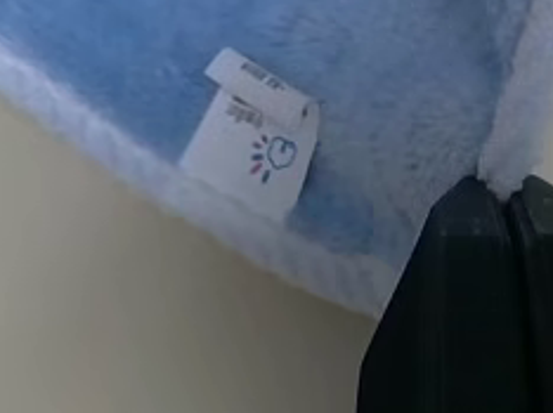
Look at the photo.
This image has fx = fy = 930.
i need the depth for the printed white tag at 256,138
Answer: About 15.1 centimetres from the camera.
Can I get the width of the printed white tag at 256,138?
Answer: It's about 2.0 centimetres across.
